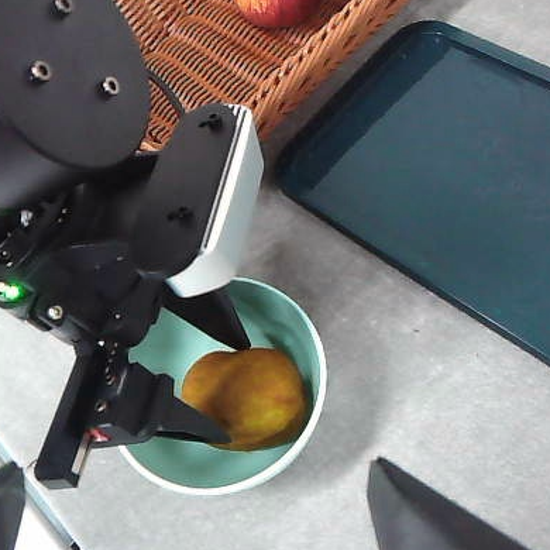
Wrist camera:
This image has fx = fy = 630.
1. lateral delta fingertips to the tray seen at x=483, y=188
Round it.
Right: 17 cm
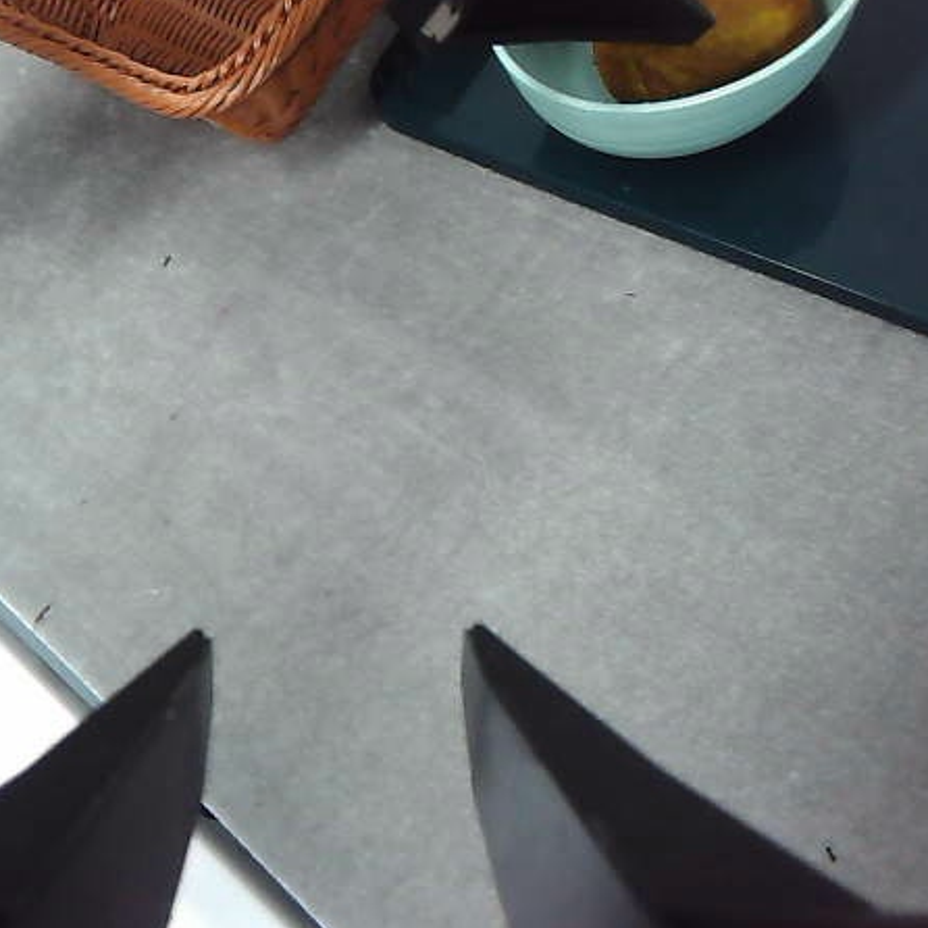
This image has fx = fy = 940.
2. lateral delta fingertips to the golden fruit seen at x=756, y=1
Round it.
Right: 13 cm
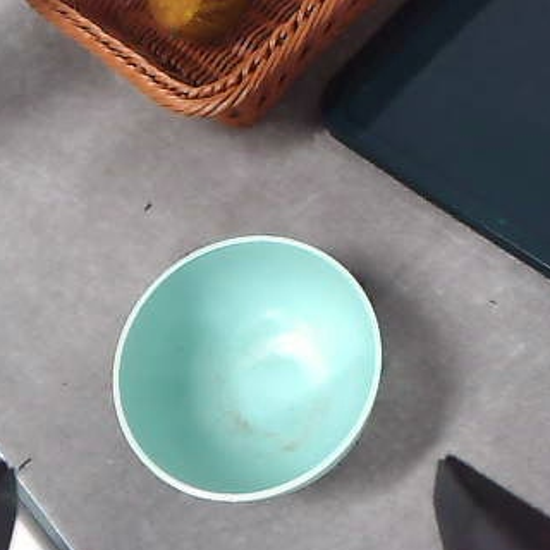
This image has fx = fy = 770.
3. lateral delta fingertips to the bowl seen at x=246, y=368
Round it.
Right: 1 cm
